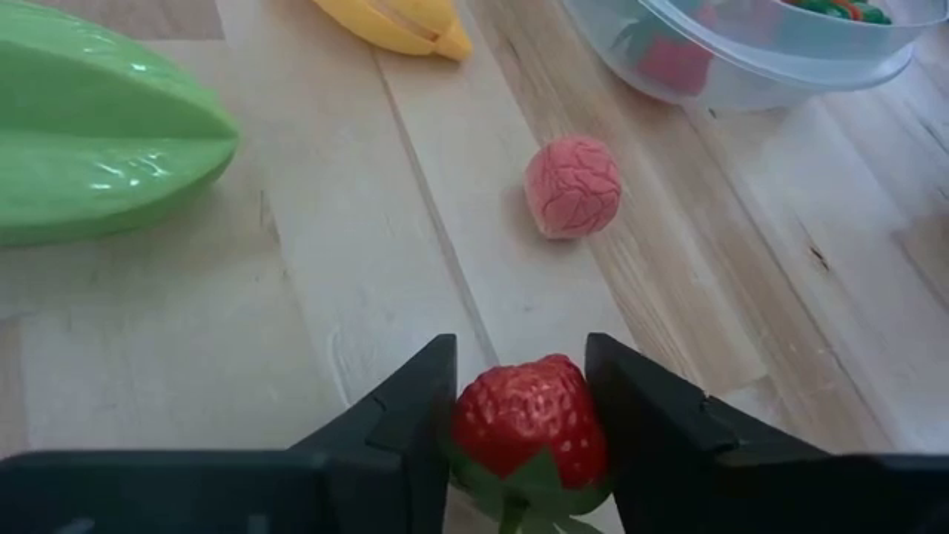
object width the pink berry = 2.6 cm
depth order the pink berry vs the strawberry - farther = the pink berry
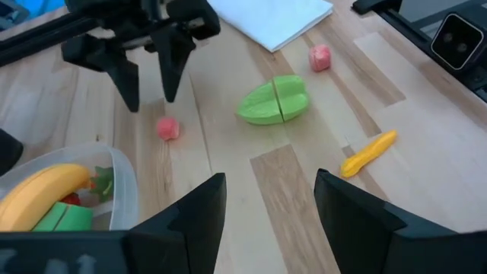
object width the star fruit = 4.4 cm
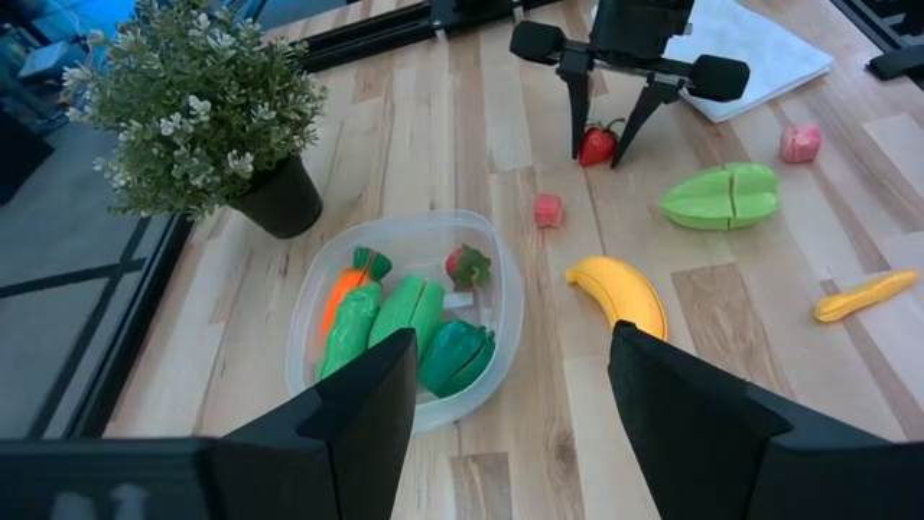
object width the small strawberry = 3.4 cm
